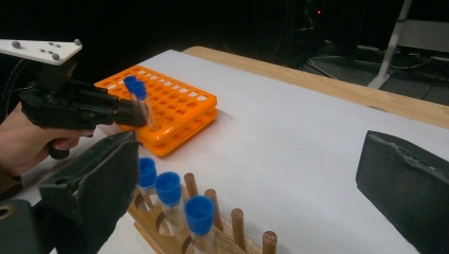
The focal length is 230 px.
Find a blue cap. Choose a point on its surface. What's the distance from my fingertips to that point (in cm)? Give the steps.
Where the fingertips would meet: pixel (242, 140), depth ≈ 11.2 cm
Blue cap: pixel (198, 207), depth ≈ 12.9 cm
Ahead = object depth - fingertip depth = 12.9 - 11.2 = 1.7 cm
Right of the fingertips ≈ -2.3 cm
Down from the fingertips ≈ 3.9 cm
Distance = √(ahead² + right² + down²) = √(1.7² + (-2.3)² + 3.9²) = 4.8 cm
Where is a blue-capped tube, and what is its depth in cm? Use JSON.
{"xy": [167, 182], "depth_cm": 14.4}
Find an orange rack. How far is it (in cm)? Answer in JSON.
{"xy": [182, 104], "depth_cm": 35.4}
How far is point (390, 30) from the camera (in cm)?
177.3
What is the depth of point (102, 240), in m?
0.066
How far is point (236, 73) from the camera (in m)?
0.516
